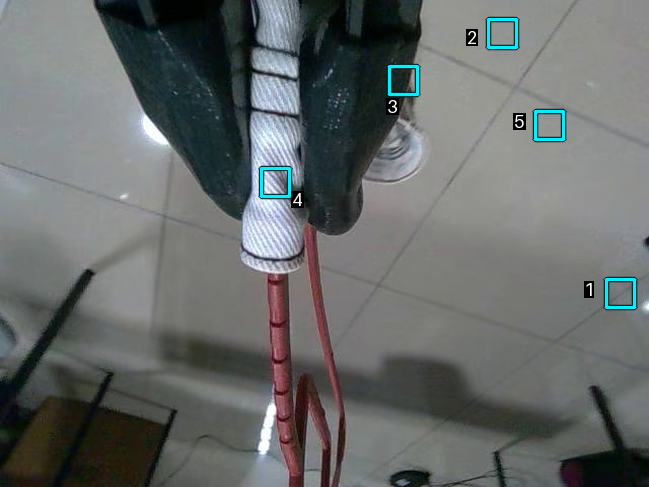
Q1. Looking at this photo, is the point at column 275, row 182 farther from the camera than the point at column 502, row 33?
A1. no

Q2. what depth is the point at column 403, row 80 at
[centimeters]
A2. approx. 6.3 cm

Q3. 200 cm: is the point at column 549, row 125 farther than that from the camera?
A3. no

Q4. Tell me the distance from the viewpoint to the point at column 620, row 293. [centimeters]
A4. approx. 100.2 cm

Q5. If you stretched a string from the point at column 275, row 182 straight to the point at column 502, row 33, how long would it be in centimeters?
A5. approx. 76.0 cm

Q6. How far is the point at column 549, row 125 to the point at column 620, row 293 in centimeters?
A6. approx. 51.8 cm

